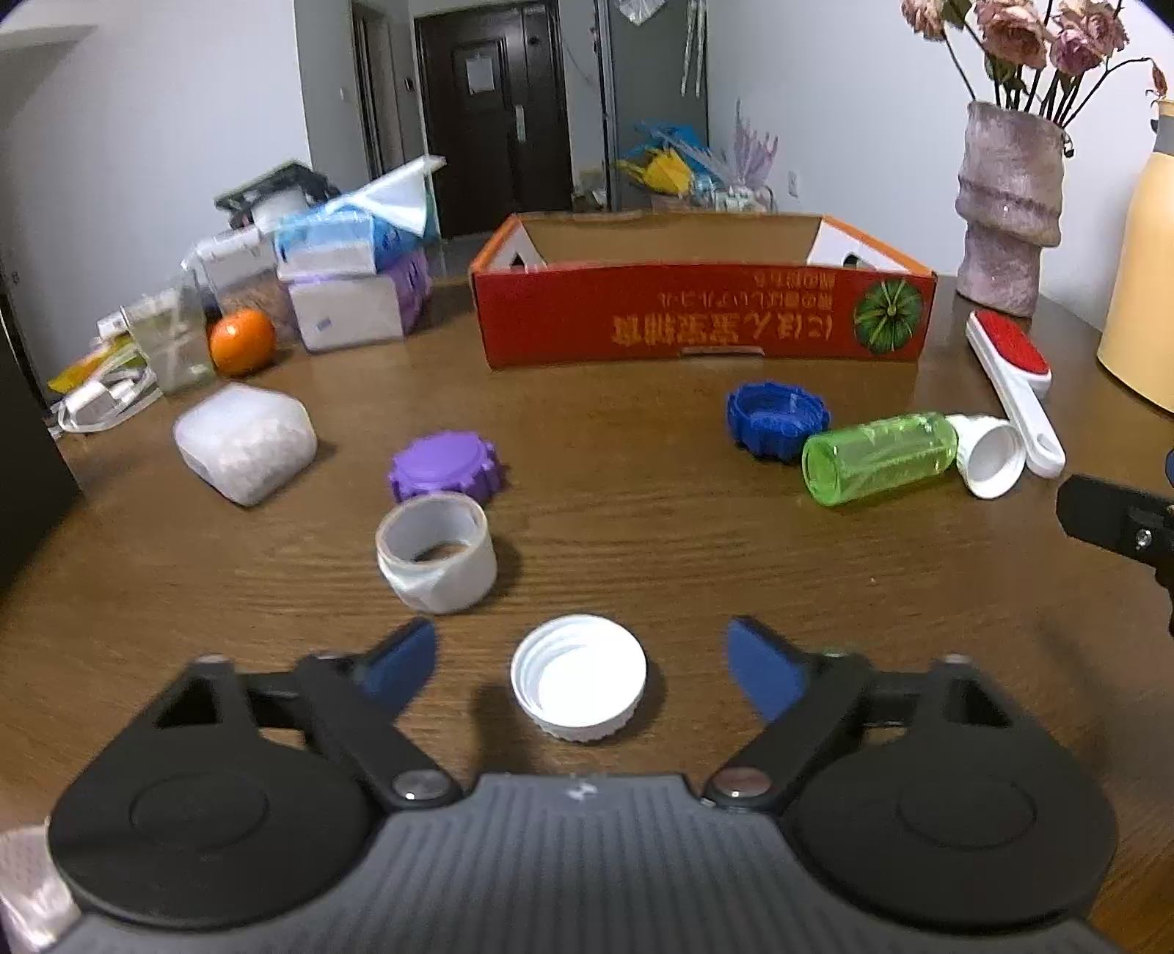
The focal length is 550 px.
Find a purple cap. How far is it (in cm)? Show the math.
Location: (458, 461)
Opposite edges: (393, 465), (501, 468)
Span in pixels = √((501 - 393)² + (468 - 465)²) = 108 px
Physical span ≈ 5.3 cm
Distance = focal length × physical span / span in pixels = 550 × 5.3 / 108 = 27.0 cm
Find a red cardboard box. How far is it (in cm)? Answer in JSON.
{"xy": [646, 282], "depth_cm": 32.8}
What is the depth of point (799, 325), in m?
0.344
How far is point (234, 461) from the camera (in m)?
0.252
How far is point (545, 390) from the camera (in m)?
0.340
